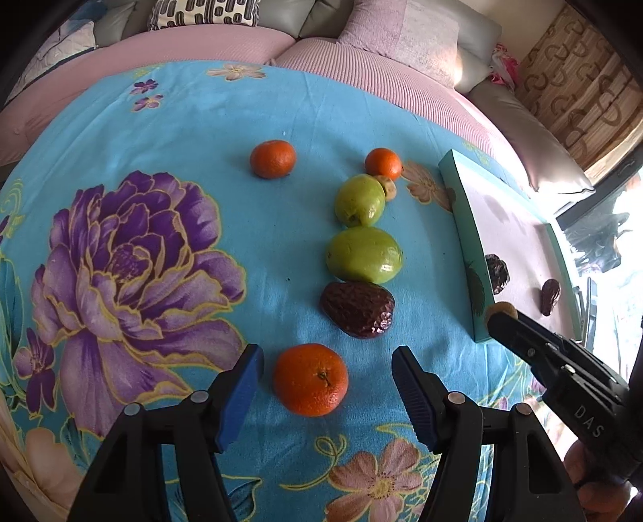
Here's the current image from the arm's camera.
Distance from camera to the surface at 295,289: does it exceed 3.2 inches?
Yes
Tell me the distance between the camera and the surface at 416,312. Report lengths in inches. Roughly is fine.
About 7 inches
Let me know the depth of the surface at 521,280. Report lengths in inches. Roughly is fine.
About 10 inches
Please report the distance between the lens and the surface at 209,319. Report lengths in inches. Roughly is fine.
About 5 inches
